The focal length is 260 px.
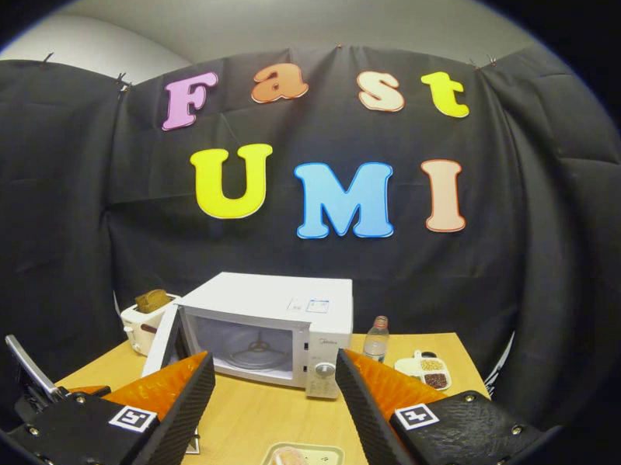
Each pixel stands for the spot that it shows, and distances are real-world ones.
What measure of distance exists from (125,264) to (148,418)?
1056 millimetres

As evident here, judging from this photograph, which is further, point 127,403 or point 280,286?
point 280,286

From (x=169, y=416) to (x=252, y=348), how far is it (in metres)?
0.62

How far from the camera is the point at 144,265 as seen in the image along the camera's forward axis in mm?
848

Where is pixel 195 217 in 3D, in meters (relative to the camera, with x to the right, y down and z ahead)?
(-0.445, -0.072, 0.895)

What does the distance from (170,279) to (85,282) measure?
1.360 ft

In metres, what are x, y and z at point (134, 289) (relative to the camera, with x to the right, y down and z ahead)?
(-0.732, 0.264, 0.827)

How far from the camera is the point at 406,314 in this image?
84.7 cm

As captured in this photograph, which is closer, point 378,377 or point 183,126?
point 378,377

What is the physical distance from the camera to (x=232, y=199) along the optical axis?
2.929 feet

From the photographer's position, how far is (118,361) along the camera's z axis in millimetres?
481

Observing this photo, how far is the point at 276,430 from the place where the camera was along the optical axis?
35.4cm

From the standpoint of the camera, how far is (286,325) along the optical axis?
463mm

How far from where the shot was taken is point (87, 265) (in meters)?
0.71

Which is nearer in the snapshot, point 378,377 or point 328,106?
point 378,377

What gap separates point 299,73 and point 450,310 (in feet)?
4.01

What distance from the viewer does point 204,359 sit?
0.12m
